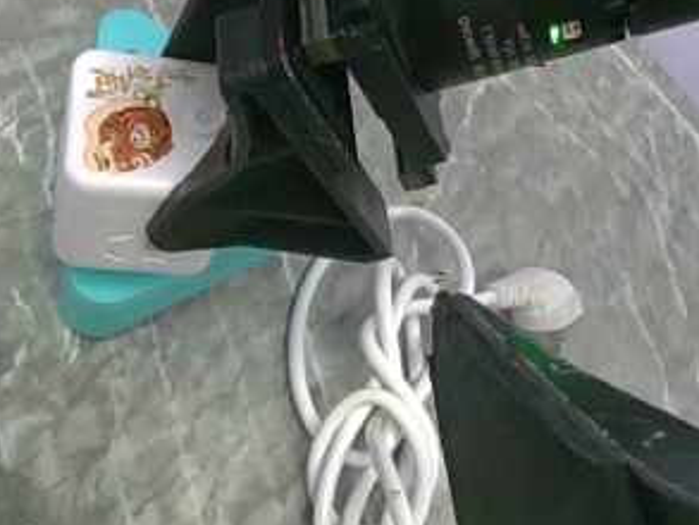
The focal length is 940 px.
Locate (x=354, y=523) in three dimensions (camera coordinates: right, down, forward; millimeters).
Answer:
(1, 102, 376)

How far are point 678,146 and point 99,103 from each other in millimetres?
500

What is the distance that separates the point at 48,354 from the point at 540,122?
1.197ft

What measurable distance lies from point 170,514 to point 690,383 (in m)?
0.333

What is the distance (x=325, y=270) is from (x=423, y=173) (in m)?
0.180

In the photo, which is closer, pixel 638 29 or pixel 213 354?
pixel 638 29

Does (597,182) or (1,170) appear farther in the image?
(597,182)

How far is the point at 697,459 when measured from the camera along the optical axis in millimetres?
87

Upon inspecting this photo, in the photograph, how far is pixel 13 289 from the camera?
354 mm

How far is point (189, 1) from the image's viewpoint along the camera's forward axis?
11.71 inches

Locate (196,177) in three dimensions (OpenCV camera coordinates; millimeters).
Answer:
(-44, -25, 267)

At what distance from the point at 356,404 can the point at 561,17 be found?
0.626 feet

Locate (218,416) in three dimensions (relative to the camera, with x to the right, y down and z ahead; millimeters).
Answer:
(-54, 62, 379)

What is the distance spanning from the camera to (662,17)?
0.761 feet

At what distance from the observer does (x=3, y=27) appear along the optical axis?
0.408m

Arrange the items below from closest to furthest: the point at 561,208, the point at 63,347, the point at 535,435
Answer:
the point at 535,435, the point at 63,347, the point at 561,208

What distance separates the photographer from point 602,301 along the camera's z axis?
54.9cm

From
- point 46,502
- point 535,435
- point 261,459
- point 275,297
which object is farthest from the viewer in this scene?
point 275,297

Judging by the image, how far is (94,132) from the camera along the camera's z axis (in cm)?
28.6

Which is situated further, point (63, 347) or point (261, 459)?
point (261, 459)

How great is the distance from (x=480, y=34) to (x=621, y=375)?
13.30 inches

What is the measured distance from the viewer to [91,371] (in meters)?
0.358

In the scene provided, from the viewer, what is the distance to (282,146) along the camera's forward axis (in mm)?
235
